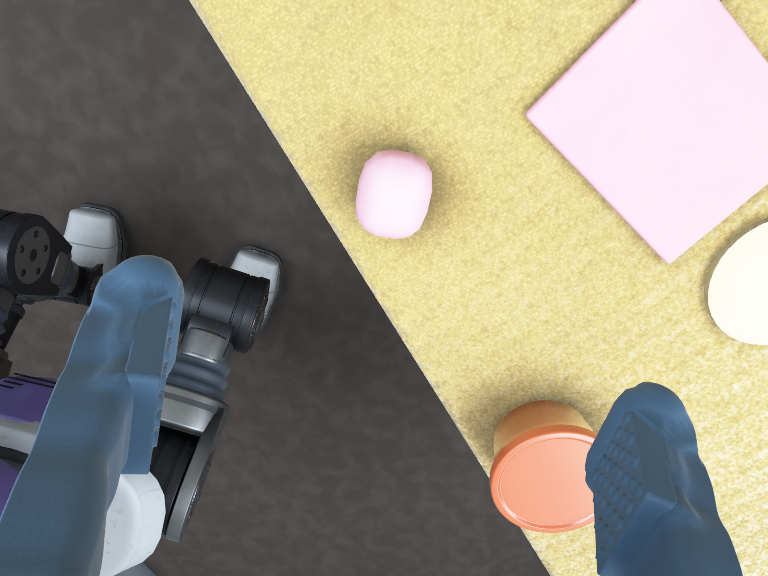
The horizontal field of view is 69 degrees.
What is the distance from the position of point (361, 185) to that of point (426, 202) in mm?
41

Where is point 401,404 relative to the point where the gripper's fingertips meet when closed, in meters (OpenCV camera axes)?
(0.039, 0.258, 1.208)

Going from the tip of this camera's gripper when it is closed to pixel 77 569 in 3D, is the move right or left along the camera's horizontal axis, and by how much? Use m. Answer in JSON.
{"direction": "left", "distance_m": 0.037}

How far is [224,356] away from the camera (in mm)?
823

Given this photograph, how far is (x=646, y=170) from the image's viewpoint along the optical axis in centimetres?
36.7

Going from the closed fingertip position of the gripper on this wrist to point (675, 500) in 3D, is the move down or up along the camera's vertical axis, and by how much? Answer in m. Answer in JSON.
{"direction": "down", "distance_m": 0.018}

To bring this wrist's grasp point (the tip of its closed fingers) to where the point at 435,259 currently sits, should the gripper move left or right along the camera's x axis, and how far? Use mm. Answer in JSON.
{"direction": "right", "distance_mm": 34}

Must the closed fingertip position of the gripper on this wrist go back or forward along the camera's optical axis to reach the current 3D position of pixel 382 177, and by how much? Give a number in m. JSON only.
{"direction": "forward", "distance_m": 0.202}

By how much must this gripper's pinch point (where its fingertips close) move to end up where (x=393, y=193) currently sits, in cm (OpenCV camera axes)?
(0.3, -7.6, 20.3)

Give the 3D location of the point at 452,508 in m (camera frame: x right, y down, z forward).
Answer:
(0.179, 0.576, 1.471)

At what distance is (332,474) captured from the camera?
1434 mm

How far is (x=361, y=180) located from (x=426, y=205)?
0.141ft

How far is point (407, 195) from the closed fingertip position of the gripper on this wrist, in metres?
0.217

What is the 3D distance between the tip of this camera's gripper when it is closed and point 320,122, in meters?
0.267

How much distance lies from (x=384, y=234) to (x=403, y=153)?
51 mm

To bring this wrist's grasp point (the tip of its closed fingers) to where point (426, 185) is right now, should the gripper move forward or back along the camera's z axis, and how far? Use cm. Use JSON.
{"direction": "forward", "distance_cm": 20.8}

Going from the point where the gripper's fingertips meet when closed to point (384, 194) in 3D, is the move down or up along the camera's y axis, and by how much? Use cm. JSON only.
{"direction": "up", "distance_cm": 7.6}

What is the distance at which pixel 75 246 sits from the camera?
112.0 centimetres

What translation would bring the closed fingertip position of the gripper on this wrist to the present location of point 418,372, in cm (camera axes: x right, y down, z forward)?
(7.7, 17.6, 117.1)

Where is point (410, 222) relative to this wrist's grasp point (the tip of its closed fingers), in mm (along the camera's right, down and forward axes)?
(13, -60, 213)
